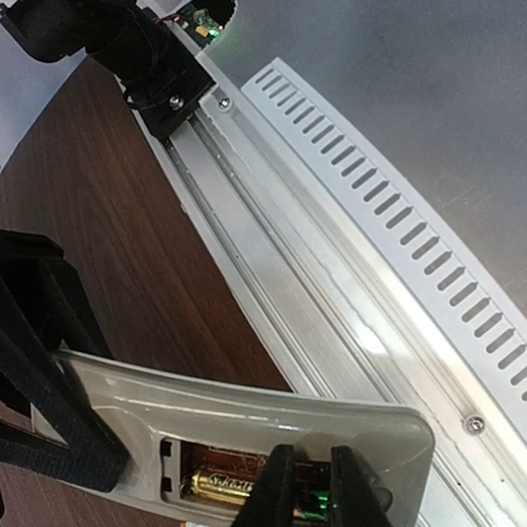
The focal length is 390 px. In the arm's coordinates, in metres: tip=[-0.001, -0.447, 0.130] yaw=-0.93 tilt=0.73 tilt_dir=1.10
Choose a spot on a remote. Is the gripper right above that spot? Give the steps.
Remote: at (276, 405)
Going straight down, the gripper lands at: (312, 462)
Error right in the picture ≈ -0.009 m
Error up in the picture ≈ 0.016 m
Picture right, in the arm's axes = (cos(yaw), sin(yaw)) = (cos(-0.93), sin(-0.93)) = (0.598, -0.802)
Picture up, in the arm's axes = (-sin(yaw), cos(yaw)) = (0.802, 0.598)
Move = error right × picture right + error up × picture up = -0.009 × (0.598, -0.802) + 0.016 × (0.802, 0.598) = (0.007, 0.017) m
New position = tip + move = (-0.001, -0.447) + (0.007, 0.017) = (0.006, -0.430) m
Distance to move = √(0.007² + 0.017²) = 0.018 m
Lined up (within 0.02 m)? 0.018 < 0.02, so yes
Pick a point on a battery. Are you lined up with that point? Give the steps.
Battery: at (218, 482)
Going straight down, the gripper lands at: (312, 462)
Error right in the picture ≈ -0.028 m
Error up in the picture ≈ -0.009 m
Picture right, in the arm's axes = (cos(yaw), sin(yaw)) = (cos(-0.93), sin(-0.93)) = (0.598, -0.802)
Picture up, in the arm's axes = (-sin(yaw), cos(yaw)) = (0.802, 0.598)
Move = error right × picture right + error up × picture up = -0.028 × (0.598, -0.802) + (-0.009) × (0.802, 0.598) = (-0.024, 0.017) m
New position = tip + move = (-0.001, -0.447) + (-0.024, 0.017) = (-0.025, -0.430) m
Distance to move = √((-0.024)² + 0.017²) = 0.029 m
Lined up (within 0.02 m)? 0.029 ≥ 0.02, so no
